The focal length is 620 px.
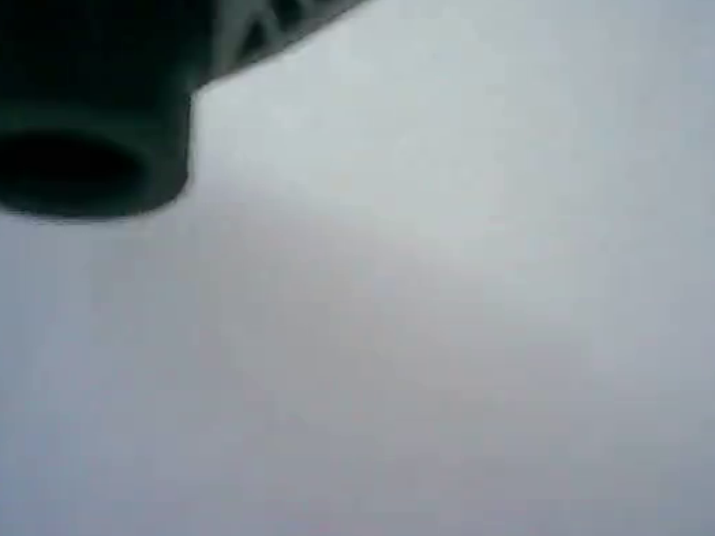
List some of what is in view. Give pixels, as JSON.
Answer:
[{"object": "black sleeve", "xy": [67, 137]}]

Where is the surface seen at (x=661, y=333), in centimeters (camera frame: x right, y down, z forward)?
(8.1, 1.7, 16.5)

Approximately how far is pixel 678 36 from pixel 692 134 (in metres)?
0.023

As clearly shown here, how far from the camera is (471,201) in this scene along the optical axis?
153 millimetres

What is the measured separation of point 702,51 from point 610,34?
21 millimetres

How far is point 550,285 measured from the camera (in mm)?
161

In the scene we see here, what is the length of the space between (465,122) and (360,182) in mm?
29

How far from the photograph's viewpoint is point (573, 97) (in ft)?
0.467

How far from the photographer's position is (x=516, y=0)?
0.135 m

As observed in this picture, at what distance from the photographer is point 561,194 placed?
5.96 inches

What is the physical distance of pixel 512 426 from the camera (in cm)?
17.8

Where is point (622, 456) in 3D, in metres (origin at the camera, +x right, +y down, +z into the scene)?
(0.077, 0.054, 0.180)

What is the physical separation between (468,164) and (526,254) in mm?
28

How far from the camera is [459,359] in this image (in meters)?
0.170

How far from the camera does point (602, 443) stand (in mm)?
179
